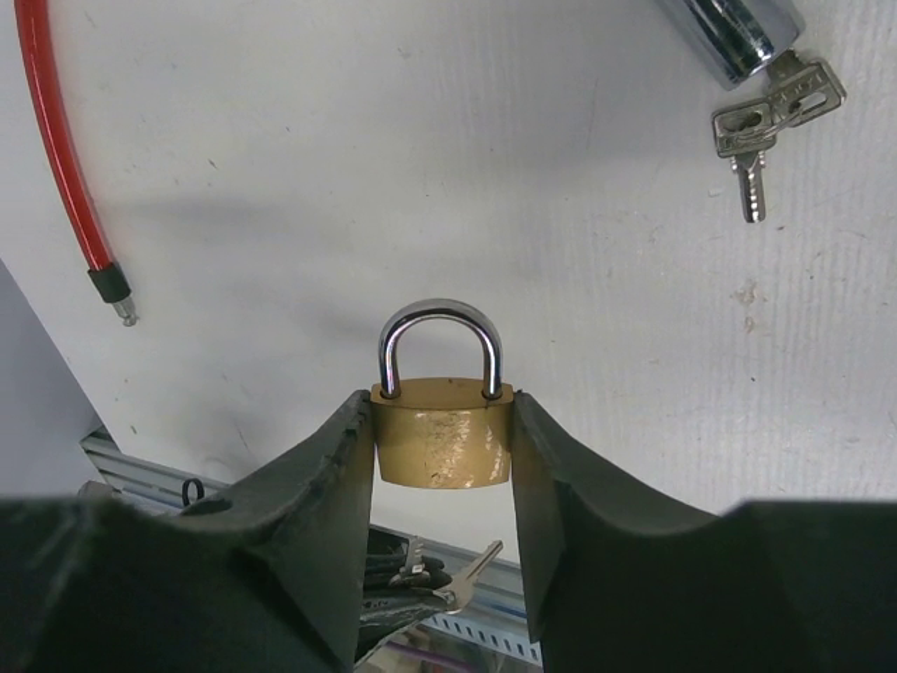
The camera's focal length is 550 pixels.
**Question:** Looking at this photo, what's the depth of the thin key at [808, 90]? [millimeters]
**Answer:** 162 mm

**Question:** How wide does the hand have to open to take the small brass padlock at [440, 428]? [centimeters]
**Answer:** 3.7 cm

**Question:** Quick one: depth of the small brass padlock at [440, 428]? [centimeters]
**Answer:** 13.6 cm

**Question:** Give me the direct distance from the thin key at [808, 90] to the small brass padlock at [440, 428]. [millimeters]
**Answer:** 149 mm

